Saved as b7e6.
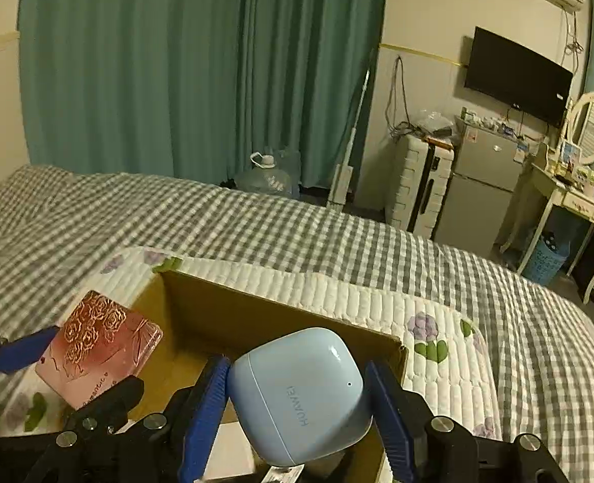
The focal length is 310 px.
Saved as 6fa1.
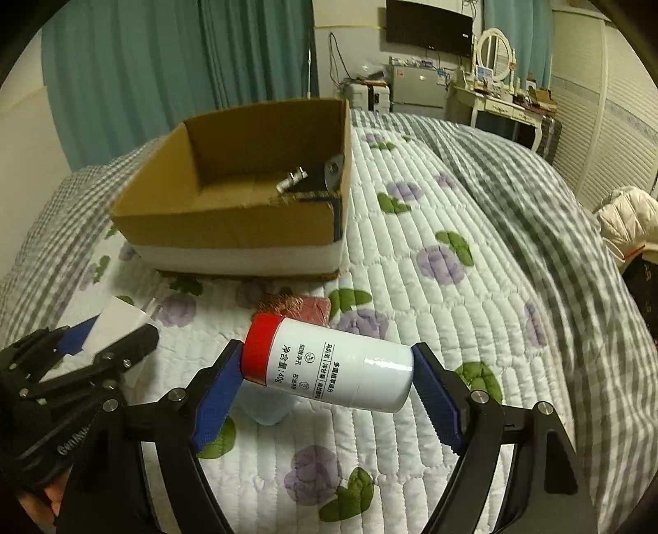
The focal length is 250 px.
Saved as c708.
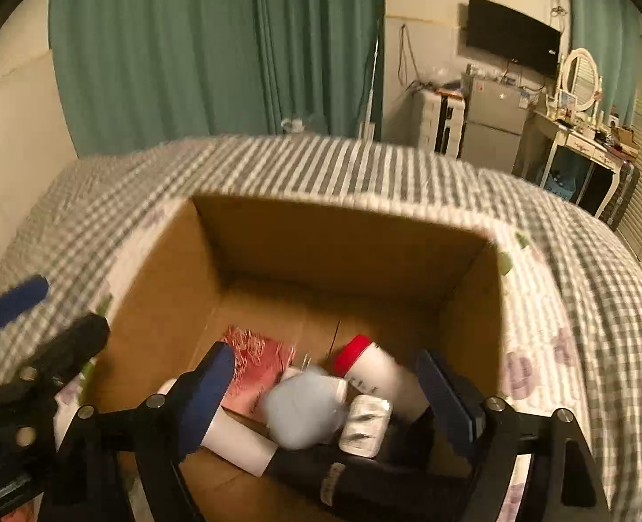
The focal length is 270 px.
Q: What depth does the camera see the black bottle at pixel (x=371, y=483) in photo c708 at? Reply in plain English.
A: In camera coordinates, the black bottle at pixel (x=371, y=483) in photo c708 has a depth of 105 millimeters.
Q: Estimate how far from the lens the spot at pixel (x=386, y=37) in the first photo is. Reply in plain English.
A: The estimated depth of the spot at pixel (x=386, y=37) in the first photo from the camera is 1650 millimeters.
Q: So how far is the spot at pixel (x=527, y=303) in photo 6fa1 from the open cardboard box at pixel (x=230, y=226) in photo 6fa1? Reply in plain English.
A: The distance of the spot at pixel (x=527, y=303) in photo 6fa1 from the open cardboard box at pixel (x=230, y=226) in photo 6fa1 is about 255 millimeters.
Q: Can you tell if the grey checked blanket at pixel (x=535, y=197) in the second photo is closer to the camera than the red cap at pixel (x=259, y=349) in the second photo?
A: no
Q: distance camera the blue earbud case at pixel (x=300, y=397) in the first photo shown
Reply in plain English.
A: From the lens, the blue earbud case at pixel (x=300, y=397) in the first photo shown is about 96 millimeters away.
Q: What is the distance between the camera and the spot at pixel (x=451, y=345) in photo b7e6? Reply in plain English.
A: The z-distance from the camera to the spot at pixel (x=451, y=345) in photo b7e6 is 337 millimeters.
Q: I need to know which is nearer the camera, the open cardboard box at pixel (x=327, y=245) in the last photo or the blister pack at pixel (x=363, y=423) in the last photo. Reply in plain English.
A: From the camera's viewpoint, the closer of the open cardboard box at pixel (x=327, y=245) in the last photo and the blister pack at pixel (x=363, y=423) in the last photo is the blister pack.
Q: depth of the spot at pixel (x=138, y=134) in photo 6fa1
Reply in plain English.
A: Measured from the camera, the spot at pixel (x=138, y=134) in photo 6fa1 is 933 millimeters away.
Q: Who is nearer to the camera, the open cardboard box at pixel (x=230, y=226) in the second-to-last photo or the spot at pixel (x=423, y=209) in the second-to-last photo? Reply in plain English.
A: Comparing the open cardboard box at pixel (x=230, y=226) in the second-to-last photo with the spot at pixel (x=423, y=209) in the second-to-last photo, the nearer to the camera is the open cardboard box at pixel (x=230, y=226) in the second-to-last photo.
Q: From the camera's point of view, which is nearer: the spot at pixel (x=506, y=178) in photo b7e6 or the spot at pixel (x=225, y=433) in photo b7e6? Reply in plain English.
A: Between the spot at pixel (x=506, y=178) in photo b7e6 and the spot at pixel (x=225, y=433) in photo b7e6, the one that comes first in depth is the spot at pixel (x=225, y=433) in photo b7e6.
